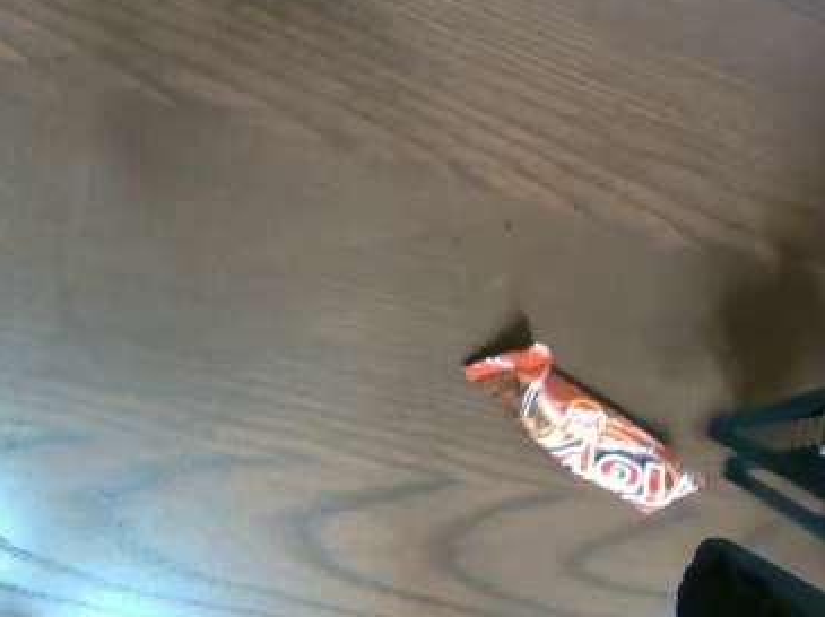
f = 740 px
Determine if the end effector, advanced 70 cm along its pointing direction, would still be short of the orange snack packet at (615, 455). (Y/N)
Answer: N.
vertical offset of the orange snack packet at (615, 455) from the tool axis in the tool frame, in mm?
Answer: Down by 209 mm.
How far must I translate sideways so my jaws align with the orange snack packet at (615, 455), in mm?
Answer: Right by 183 mm.
